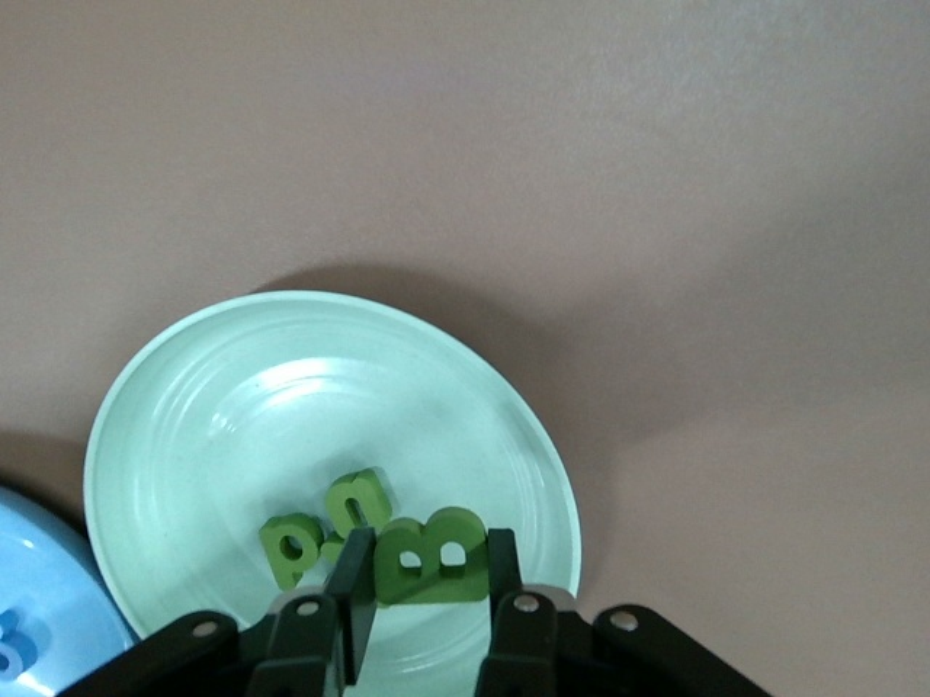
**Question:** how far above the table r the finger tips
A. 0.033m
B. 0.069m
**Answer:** B

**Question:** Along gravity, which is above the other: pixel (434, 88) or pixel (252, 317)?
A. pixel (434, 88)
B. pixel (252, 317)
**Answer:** B

